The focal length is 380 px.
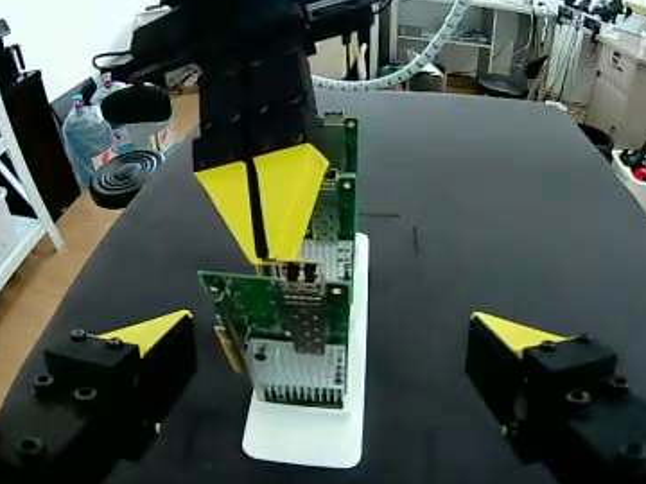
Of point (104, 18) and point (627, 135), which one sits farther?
point (104, 18)

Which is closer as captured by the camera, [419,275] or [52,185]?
[419,275]

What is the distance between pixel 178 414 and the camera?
0.821 ft

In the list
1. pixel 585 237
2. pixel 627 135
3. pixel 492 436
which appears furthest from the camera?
pixel 627 135

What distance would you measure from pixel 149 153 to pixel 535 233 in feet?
4.295

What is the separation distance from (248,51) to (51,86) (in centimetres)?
231.6

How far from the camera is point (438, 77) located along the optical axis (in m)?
2.130

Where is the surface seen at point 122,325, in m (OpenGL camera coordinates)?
(-0.182, -0.083, -0.307)

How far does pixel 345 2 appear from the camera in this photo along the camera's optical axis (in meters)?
0.128

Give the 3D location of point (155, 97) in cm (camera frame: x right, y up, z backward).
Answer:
(-61.6, 50.4, -120.1)

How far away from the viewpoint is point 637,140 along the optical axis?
1445 millimetres

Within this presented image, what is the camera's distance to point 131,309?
0.321m

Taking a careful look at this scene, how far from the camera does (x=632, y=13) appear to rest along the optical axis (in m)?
1.365

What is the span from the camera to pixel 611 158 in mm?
1496

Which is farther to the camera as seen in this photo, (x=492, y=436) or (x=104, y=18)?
(x=104, y=18)

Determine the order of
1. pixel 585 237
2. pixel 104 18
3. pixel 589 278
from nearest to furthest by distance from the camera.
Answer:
1. pixel 589 278
2. pixel 585 237
3. pixel 104 18

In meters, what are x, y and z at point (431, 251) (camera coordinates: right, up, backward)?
(0.108, -0.012, -0.369)

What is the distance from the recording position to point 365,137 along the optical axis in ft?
1.778

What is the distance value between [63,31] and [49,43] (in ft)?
0.458

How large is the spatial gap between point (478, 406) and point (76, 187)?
2.054 meters

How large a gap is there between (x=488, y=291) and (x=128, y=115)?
136.8cm

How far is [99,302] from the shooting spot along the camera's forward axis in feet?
1.063

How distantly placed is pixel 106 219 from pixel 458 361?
1741 mm
